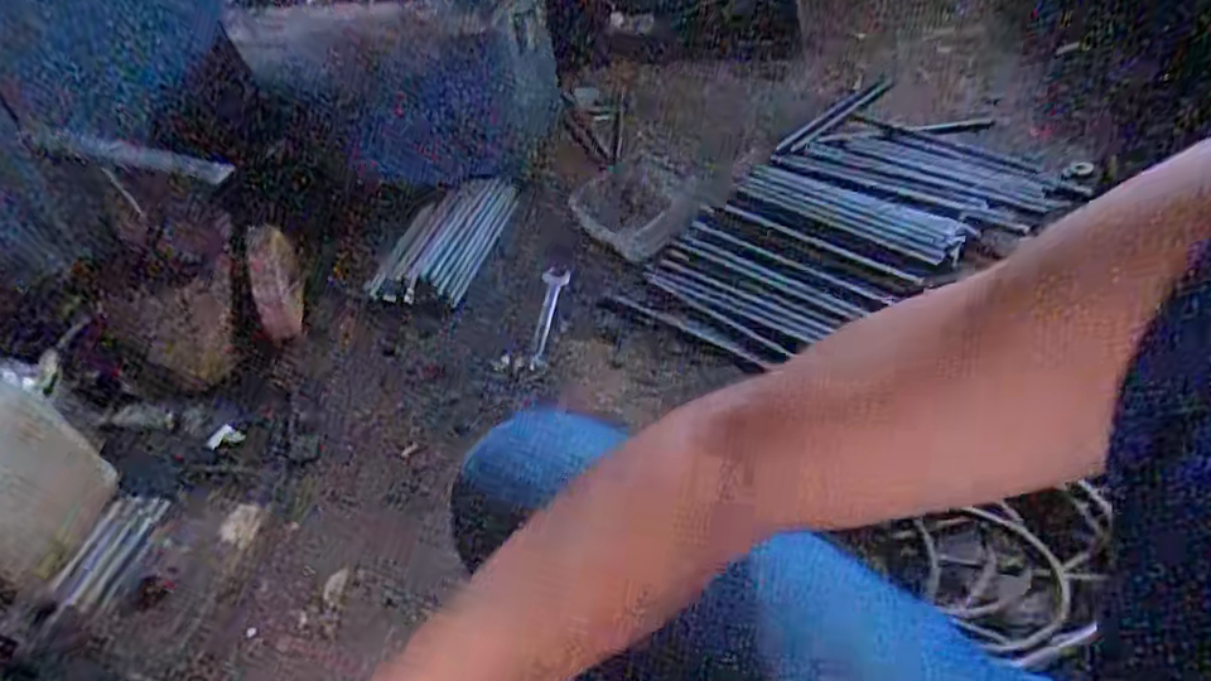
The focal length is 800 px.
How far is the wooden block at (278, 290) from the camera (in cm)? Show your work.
Edge pixels: (266, 223), (286, 340)
True span ≈ 17.2 cm
Span in the image = sqrt((286 - 266)^2 + (340 - 223)^2) = 119 px
Distance from the camera = focal length * true span / span in the image = 800 * 17.2 / 119 = 115.6 cm
